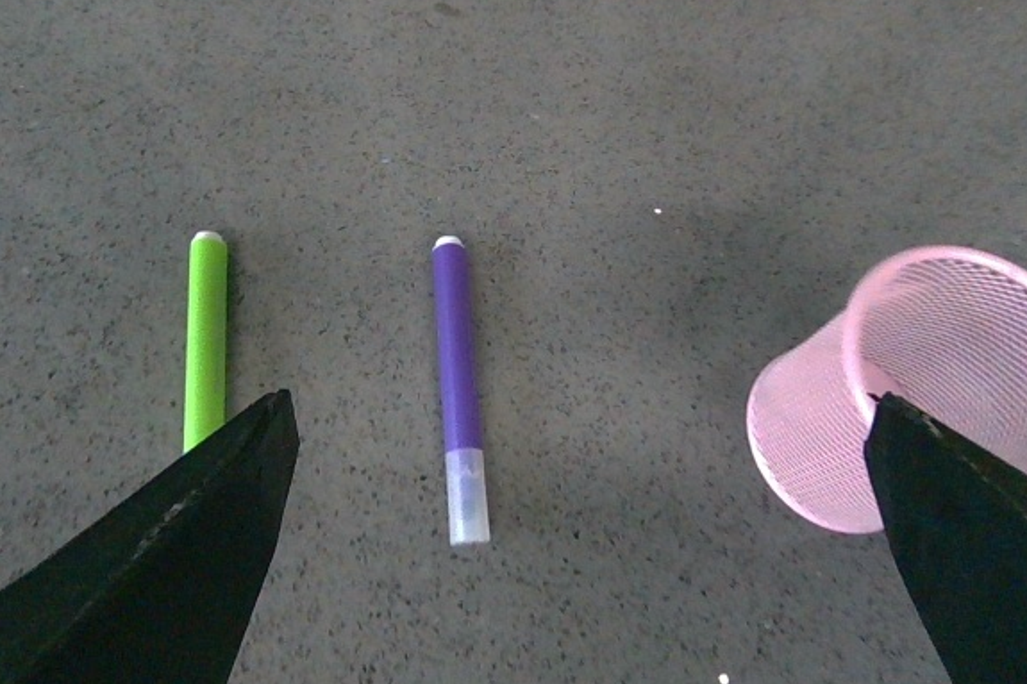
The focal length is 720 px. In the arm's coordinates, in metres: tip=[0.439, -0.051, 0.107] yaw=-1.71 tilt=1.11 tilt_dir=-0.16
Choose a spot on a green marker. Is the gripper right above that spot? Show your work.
Green marker: at (204, 400)
Spot straight below the gripper: (500, 618)
Error right in the image: about -0.120 m
Error up in the image: about 0.074 m
Image right, in the arm's axes = (cos(yaw), sin(yaw)) = (cos(-1.71), sin(-1.71)) = (-0.139, -0.990)
Image up, in the arm's axes = (-sin(yaw), cos(yaw)) = (0.990, -0.139)
Move = error right * image right + error up * image up = -0.120 * (-0.139, -0.990) + 0.074 * (0.990, -0.139) = (0.090, 0.109) m
Goal = tip + move = (0.439, -0.051) + (0.090, 0.109) = (0.529, 0.058) m
Length of the move = sqrt(0.090^2 + 0.109^2) = 0.141 m
Lined up (within 0.02 m)? 0.141 >= 0.02, so no
